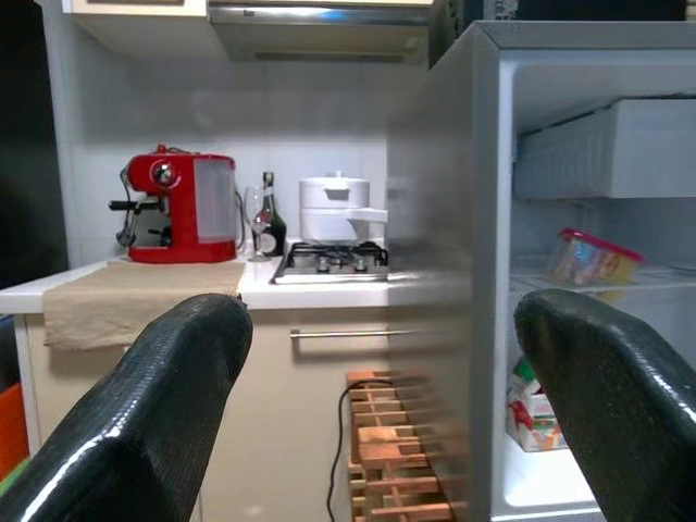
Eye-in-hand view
Query: From where the camera stands, is pixel x=470, y=338 or the dark bottle at x=269, y=223 closer?
Result: pixel x=470, y=338
Query: From where the camera stands, is the white pot at x=343, y=208 or pixel x=571, y=38 closer?
Result: pixel x=571, y=38
Query: From where the camera stands, is pixel x=65, y=121 or pixel x=499, y=318 closer?
Result: pixel x=499, y=318
Query: From where the camera stands, is pixel x=67, y=213 or pixel x=548, y=56 closer?
Result: pixel x=548, y=56
